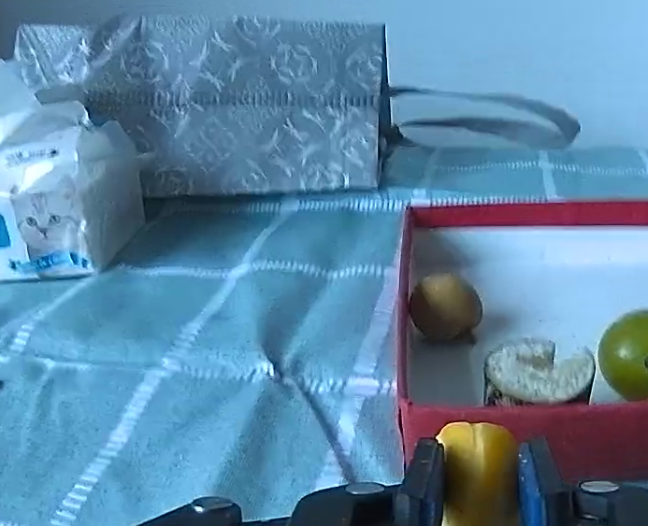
point (x=82, y=367) depth from viewpoint: 0.30 meters
point (x=373, y=430) distance to camera: 0.25 meters
farther one between point (x=610, y=383) and point (x=425, y=223): point (x=425, y=223)
farther object (point (x=275, y=475) | point (x=272, y=178)): point (x=272, y=178)
spatial distance point (x=82, y=367) to point (x=373, y=430): 0.14 meters
3D dist point (x=275, y=475) to point (x=610, y=383): 0.12 meters
